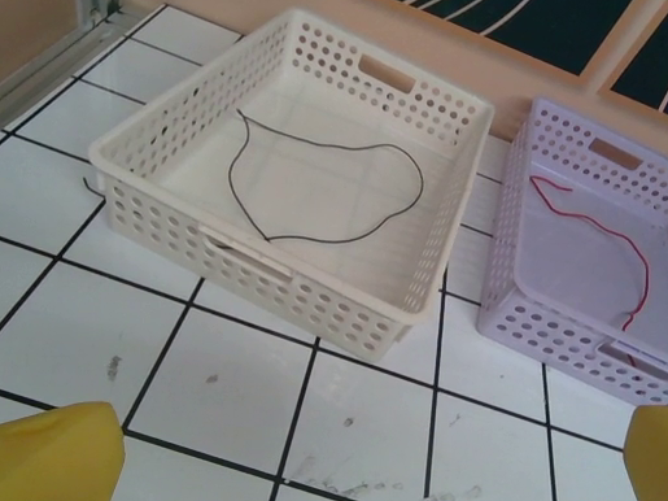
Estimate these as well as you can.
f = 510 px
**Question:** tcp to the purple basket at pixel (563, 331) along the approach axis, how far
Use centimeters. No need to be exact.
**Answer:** About 27 cm.

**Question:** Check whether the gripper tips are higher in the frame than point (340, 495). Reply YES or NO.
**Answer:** YES.

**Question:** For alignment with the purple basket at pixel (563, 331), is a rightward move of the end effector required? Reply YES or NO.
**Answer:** YES.

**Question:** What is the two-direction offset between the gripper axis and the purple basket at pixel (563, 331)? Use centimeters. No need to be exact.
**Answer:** Right 16 cm, down 17 cm.

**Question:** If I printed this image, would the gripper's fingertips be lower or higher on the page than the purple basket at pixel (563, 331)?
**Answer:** Lower.

